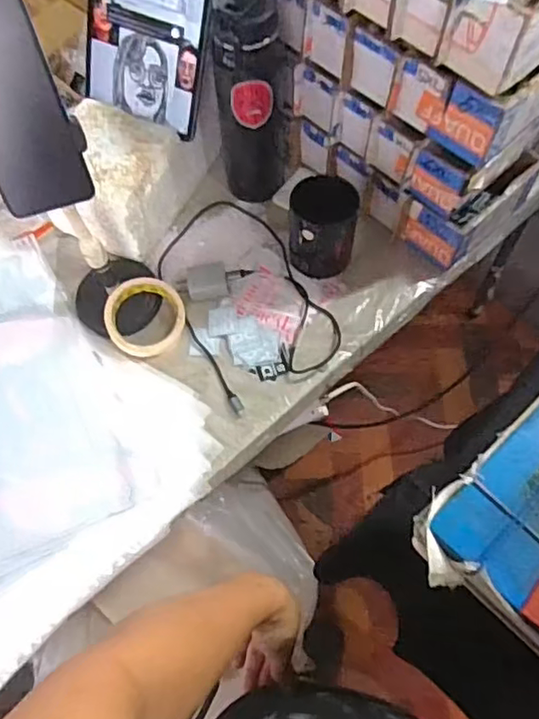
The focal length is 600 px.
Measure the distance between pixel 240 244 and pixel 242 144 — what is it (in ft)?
0.393

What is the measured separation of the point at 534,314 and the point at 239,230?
26.81 inches

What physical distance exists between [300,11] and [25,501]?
61.0 cm

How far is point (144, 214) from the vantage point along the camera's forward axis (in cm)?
76.1

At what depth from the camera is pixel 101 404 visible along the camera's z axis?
27.47 inches

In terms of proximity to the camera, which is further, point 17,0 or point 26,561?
point 26,561

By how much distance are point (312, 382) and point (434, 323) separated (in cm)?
94.9

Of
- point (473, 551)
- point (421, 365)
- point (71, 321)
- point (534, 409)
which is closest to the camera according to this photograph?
point (473, 551)

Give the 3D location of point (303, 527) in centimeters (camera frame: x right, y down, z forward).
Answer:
(7.8, 38.7, 135.2)

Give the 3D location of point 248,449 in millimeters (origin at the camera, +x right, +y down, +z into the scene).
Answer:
(-25, 105, 691)

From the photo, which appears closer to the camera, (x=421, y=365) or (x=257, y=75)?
(x=257, y=75)

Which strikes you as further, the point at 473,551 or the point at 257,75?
the point at 257,75

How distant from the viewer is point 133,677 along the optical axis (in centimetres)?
33.2

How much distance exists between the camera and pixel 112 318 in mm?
748

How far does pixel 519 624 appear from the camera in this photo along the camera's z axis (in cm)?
41.8

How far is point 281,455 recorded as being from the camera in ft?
4.676

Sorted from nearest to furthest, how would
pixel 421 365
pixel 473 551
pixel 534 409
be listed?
pixel 473 551
pixel 534 409
pixel 421 365

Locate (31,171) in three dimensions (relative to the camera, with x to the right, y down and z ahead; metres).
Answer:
(-0.202, -0.157, 0.519)

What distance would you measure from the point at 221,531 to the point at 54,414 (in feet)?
1.155

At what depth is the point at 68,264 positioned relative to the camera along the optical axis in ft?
2.714

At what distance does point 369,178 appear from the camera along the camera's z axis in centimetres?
78.0

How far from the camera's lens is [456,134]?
628mm

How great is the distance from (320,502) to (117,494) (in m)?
0.916
